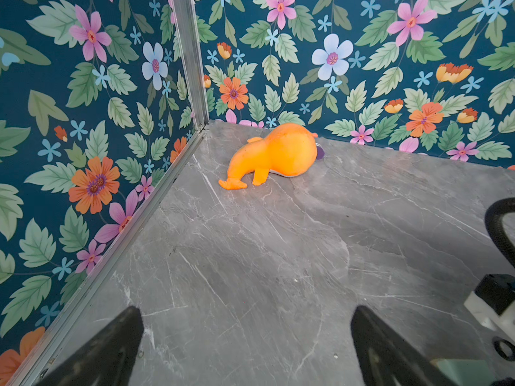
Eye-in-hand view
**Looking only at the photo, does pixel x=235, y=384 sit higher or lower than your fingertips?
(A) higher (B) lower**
(B) lower

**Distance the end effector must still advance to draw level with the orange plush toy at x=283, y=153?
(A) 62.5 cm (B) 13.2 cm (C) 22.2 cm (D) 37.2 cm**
(D) 37.2 cm

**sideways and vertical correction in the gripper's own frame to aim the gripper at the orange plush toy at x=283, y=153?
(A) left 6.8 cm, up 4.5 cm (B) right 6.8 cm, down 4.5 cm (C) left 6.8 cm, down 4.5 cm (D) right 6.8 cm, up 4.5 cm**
(B) right 6.8 cm, down 4.5 cm

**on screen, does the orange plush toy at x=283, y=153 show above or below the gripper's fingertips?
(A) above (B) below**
(A) above

